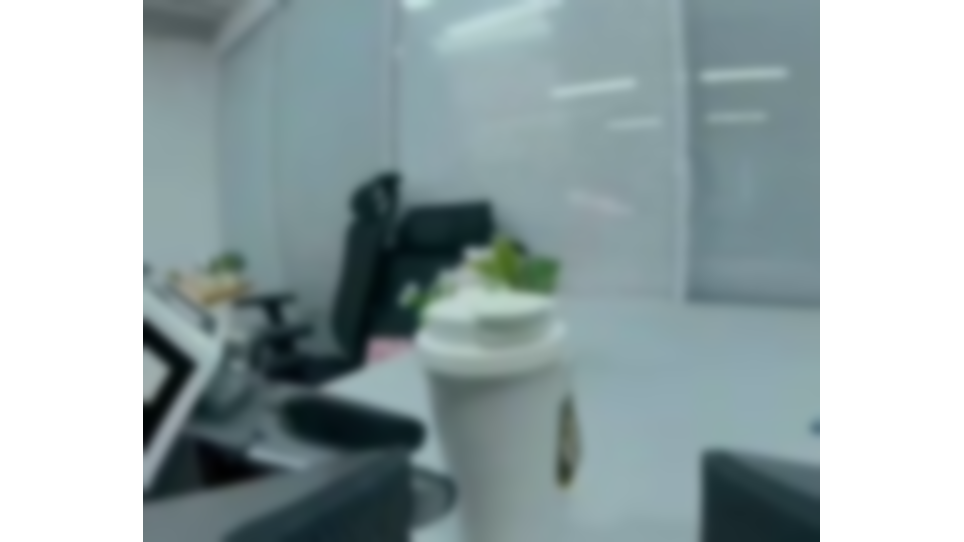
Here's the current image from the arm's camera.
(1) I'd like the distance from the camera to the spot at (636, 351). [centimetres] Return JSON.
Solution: {"value_cm": 61.4}
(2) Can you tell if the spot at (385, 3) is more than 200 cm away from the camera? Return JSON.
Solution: {"value": false}
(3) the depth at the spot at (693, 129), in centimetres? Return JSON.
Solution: {"value_cm": 85.3}
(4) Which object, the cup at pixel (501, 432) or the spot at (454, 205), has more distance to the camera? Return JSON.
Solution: {"value": "spot at (454, 205)"}
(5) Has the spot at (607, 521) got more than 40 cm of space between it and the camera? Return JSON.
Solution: {"value": false}
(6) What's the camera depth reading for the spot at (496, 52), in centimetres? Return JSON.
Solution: {"value_cm": 115.5}
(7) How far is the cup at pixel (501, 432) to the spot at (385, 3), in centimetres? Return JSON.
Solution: {"value_cm": 183.0}
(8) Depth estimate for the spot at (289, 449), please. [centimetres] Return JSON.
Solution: {"value_cm": 15.5}
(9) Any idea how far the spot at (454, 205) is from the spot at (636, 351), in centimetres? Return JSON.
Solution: {"value_cm": 81.0}
